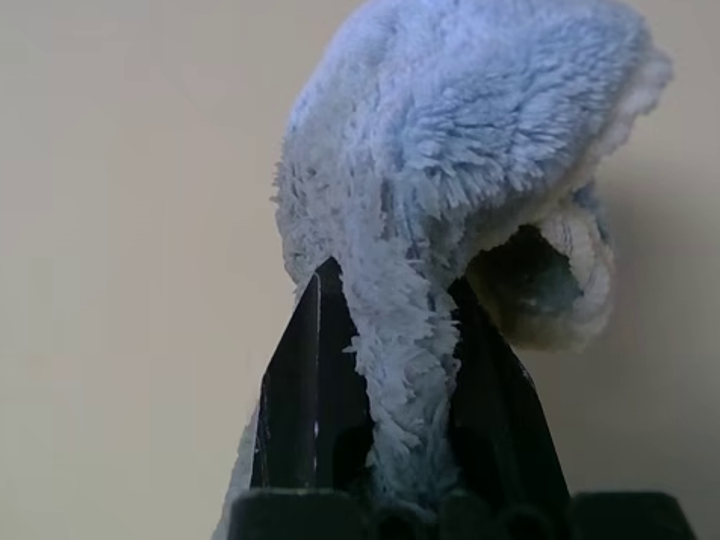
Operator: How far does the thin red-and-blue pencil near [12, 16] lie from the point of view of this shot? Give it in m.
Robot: The camera can't see the thin red-and-blue pencil from here.
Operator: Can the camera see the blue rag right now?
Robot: Yes
